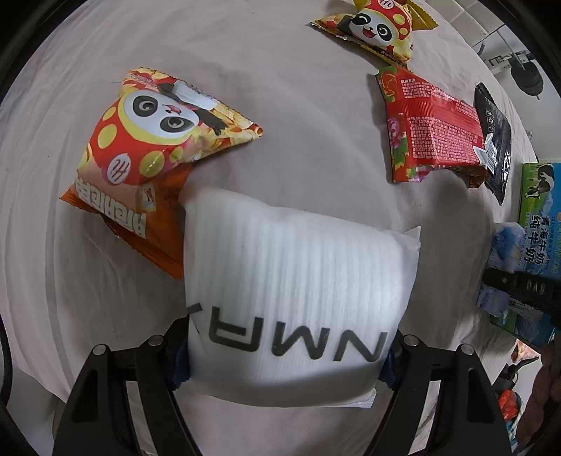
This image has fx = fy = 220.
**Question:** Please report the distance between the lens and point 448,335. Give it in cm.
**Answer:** The depth is 19.3 centimetres.

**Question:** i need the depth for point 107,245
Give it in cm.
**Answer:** Roughly 13.3 centimetres.

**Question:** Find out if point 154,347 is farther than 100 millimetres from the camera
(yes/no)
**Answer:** No.

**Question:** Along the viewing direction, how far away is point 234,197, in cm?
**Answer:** I'd say 7.7 centimetres.

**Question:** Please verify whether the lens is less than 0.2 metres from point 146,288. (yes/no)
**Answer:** Yes.

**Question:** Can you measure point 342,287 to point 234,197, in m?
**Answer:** Around 0.050 metres.

